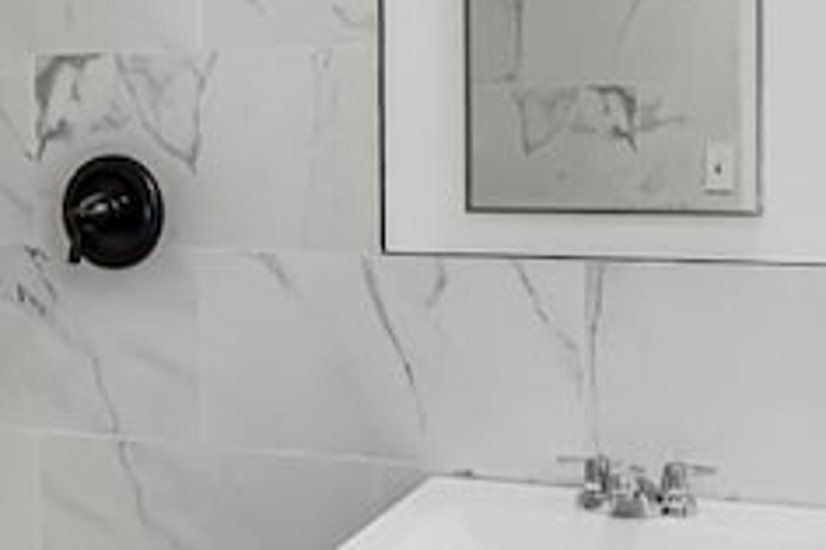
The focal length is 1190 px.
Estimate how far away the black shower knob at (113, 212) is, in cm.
175.7
